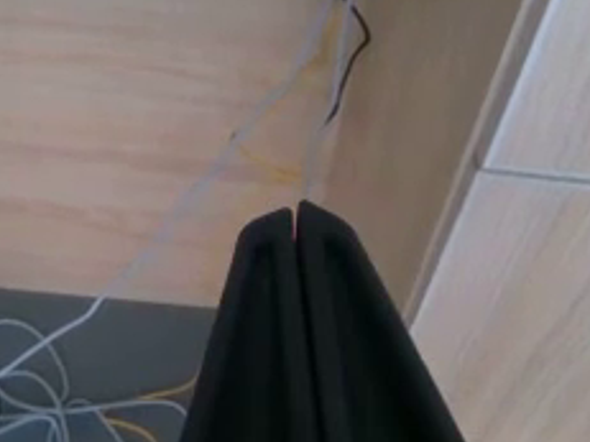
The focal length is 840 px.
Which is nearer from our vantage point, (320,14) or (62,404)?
(320,14)

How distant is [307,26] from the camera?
93.9 centimetres

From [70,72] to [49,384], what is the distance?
460 millimetres

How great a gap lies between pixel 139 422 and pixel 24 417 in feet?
0.525

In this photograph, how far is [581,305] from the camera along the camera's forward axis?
1.750 ft

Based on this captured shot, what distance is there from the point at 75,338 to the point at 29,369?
82 millimetres

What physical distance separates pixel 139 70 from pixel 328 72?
0.219 m

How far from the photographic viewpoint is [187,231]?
1.177 m

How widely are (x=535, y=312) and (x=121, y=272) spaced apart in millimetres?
815

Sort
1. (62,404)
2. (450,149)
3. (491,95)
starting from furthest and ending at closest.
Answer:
1. (62,404)
2. (450,149)
3. (491,95)

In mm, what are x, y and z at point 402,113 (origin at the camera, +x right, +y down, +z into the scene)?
(81, -81, 657)

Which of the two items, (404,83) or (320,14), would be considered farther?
(320,14)

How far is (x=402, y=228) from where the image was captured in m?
0.615

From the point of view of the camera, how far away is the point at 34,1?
91.8 cm

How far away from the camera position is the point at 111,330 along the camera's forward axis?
1253 mm

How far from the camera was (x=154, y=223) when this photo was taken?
1169 millimetres

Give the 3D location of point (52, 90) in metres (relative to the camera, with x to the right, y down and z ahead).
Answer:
(-0.292, -0.155, 1.004)

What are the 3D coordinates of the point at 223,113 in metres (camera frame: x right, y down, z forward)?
(-0.088, -0.128, 1.028)

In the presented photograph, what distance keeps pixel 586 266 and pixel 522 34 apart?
0.536 feet

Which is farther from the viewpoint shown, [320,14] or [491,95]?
[320,14]

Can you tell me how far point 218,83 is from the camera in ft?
3.267

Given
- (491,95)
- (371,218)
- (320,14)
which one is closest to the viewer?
(491,95)

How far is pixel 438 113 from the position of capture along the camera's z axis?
0.544m
